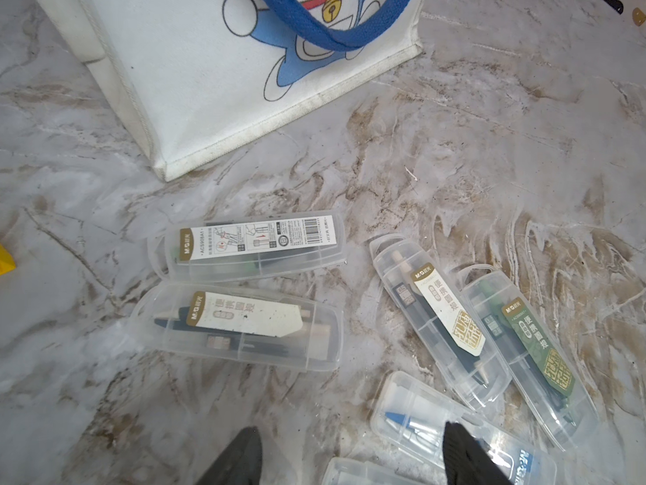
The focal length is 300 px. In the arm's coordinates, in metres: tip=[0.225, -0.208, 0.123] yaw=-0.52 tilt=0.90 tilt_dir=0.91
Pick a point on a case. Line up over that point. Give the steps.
Case: at (309, 347)
Spot straight below the gripper: (327, 425)
Gap right in the picture: about -0.014 m
Gap up in the picture: about 0.048 m
Picture right, in the arm's axes = (cos(yaw), sin(yaw)) = (cos(-0.52), sin(-0.52)) = (0.868, -0.497)
Picture up, in the arm's axes = (-sin(yaw), cos(yaw)) = (0.497, 0.868)
Move = gap right * picture right + gap up * picture up = -0.014 * (0.868, -0.497) + 0.048 * (0.497, 0.868) = (0.012, 0.049) m
Goal = tip + move = (0.225, -0.208) + (0.012, 0.049) = (0.237, -0.159) m
Length of the move = sqrt(0.012^2 + 0.049^2) = 0.050 m
Lined up before moving (within 0.02 m)? 0.050 >= 0.02, so no
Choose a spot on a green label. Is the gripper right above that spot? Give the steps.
Green label: at (554, 369)
Spot straight below the gripper: (327, 425)
Gap right in the picture: about 0.167 m
Gap up in the picture: about 0.035 m
Picture right, in the arm's axes = (cos(yaw), sin(yaw)) = (cos(-0.52), sin(-0.52)) = (0.868, -0.497)
Picture up, in the arm's axes = (-sin(yaw), cos(yaw)) = (0.497, 0.868)
Move = gap right * picture right + gap up * picture up = 0.167 * (0.868, -0.497) + 0.035 * (0.497, 0.868) = (0.162, -0.053) m
Goal = tip + move = (0.225, -0.208) + (0.162, -0.053) = (0.387, -0.261) m
Length of the move = sqrt(0.162^2 + (-0.053)^2) = 0.170 m
Lined up (within 0.02 m)? 0.170 >= 0.02, so no
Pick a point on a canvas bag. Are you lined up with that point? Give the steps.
Canvas bag: at (207, 72)
Spot straight below the gripper: (327, 425)
Gap right in the picture: about -0.097 m
Gap up in the picture: about 0.216 m
Picture right, in the arm's axes = (cos(yaw), sin(yaw)) = (cos(-0.52), sin(-0.52)) = (0.868, -0.497)
Picture up, in the arm's axes = (-sin(yaw), cos(yaw)) = (0.497, 0.868)
Move = gap right * picture right + gap up * picture up = -0.097 * (0.868, -0.497) + 0.216 * (0.497, 0.868) = (0.023, 0.236) m
Goal = tip + move = (0.225, -0.208) + (0.023, 0.236) = (0.248, 0.028) m
Length of the move = sqrt(0.023^2 + 0.236^2) = 0.237 m
Lined up (within 0.02 m)? 0.237 >= 0.02, so no
